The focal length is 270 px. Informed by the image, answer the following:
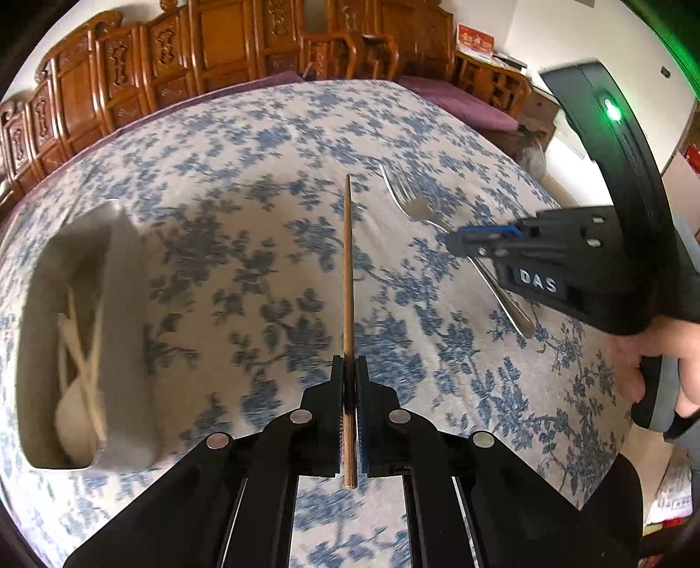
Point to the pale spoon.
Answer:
(76,419)

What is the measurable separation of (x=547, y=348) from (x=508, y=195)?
20.1 centimetres

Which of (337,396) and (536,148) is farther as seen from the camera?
(536,148)

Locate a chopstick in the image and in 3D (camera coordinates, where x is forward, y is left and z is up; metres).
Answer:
[347,271], at (0.157, 0.001, 0.015)

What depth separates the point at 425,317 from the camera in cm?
18.1

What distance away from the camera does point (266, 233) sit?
0.208 metres

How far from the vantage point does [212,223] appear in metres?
0.211

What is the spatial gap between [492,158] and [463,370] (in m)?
0.342

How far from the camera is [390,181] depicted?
0.846 ft

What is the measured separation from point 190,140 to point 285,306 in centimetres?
32.8

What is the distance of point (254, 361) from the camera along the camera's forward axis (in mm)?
156

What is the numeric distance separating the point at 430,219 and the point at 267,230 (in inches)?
5.72

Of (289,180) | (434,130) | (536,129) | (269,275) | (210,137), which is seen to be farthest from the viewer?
(536,129)

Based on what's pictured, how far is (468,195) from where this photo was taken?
0.865 feet

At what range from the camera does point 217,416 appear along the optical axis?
0.135 metres

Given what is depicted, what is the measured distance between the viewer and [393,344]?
16.9 centimetres

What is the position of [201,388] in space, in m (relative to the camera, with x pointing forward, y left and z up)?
(0.142, 0.092, -0.057)

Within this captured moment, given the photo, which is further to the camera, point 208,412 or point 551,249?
point 208,412

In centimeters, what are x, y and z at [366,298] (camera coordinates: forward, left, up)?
(18.5, -1.1, -0.1)
